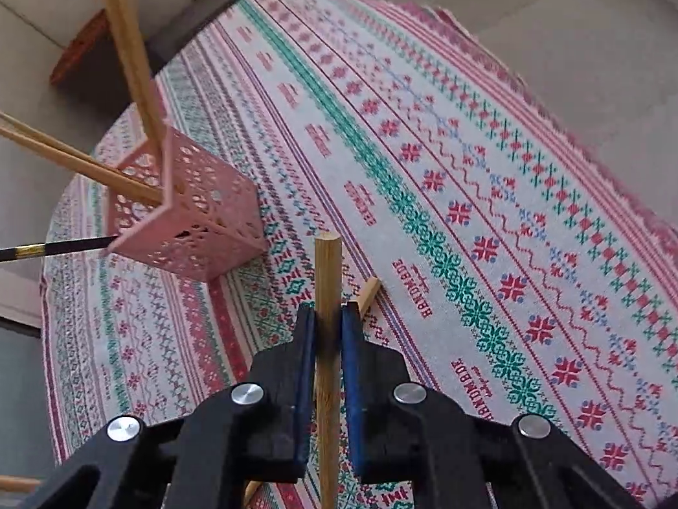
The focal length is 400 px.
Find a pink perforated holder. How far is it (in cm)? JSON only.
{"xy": [204, 231], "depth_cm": 25.0}
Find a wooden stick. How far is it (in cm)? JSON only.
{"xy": [326, 245], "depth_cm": 11.6}
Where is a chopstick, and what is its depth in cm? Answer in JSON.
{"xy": [117, 181], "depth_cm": 25.4}
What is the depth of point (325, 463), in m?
0.128
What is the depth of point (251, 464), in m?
0.063
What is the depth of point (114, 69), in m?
0.837
